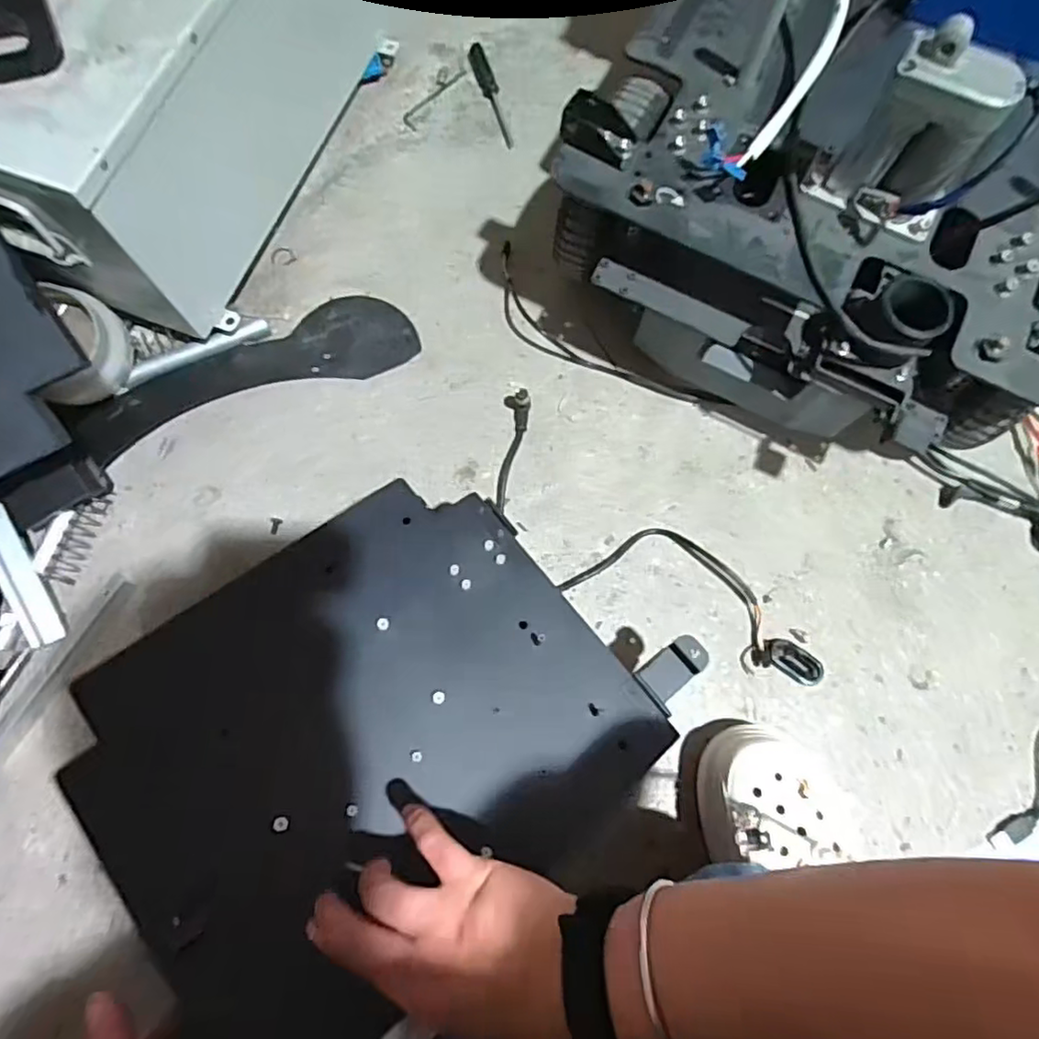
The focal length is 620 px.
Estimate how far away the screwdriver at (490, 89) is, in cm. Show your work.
Edge pixels: (471, 44), (512, 147)
Real size parallel to the image plane ≈ 12.6 cm
Size in pixels = sqrt((512 - 471)^2 + (147 - 44)^2) = 111 px
Distance = focal length * real size / size in pixels = 620 * 12.6 / 111 = 70.4 cm
